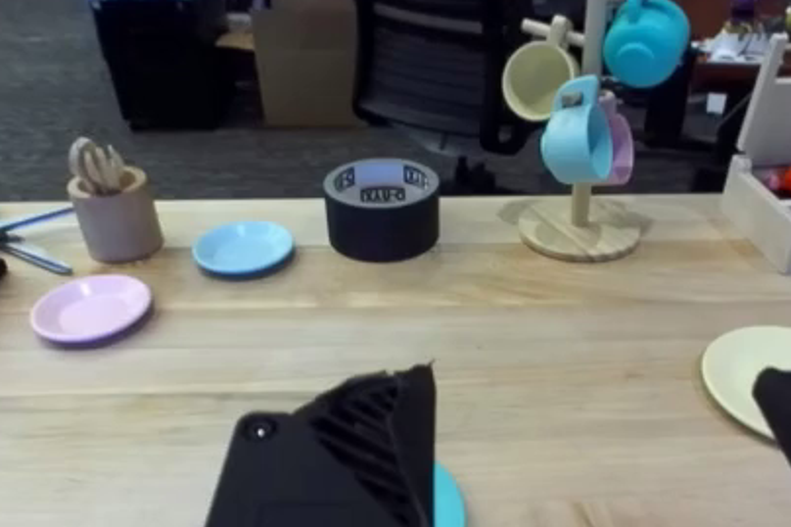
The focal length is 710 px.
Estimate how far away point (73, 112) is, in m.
3.141
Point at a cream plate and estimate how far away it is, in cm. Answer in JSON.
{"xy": [750, 349], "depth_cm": 47.6}
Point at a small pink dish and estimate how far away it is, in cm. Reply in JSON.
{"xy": [94, 306], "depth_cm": 51.1}
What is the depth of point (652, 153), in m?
2.357
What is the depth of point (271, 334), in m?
0.493
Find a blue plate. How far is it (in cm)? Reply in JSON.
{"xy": [241, 247], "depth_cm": 57.8}
